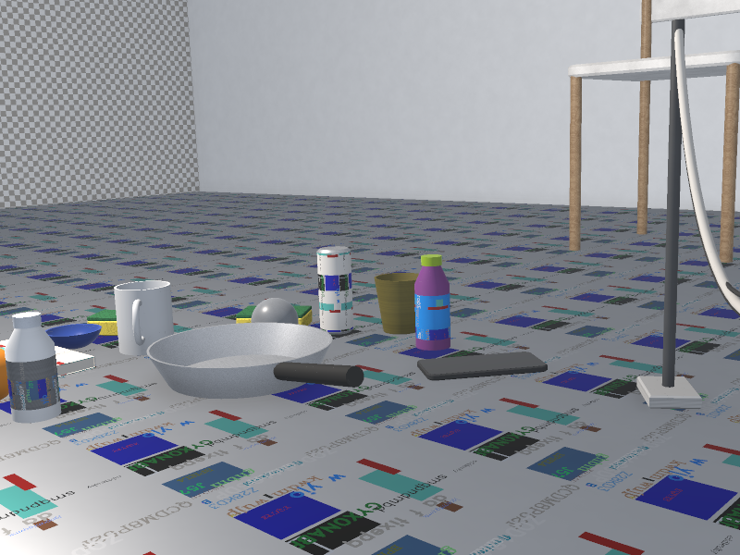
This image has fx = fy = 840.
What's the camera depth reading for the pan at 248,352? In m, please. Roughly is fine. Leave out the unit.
1.19
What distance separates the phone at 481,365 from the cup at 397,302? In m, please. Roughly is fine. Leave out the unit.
0.24
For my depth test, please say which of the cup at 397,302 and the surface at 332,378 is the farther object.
cup at 397,302
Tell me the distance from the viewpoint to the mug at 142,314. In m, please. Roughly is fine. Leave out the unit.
1.22
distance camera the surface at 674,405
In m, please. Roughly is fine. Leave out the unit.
0.92
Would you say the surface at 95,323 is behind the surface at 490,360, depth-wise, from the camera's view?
yes
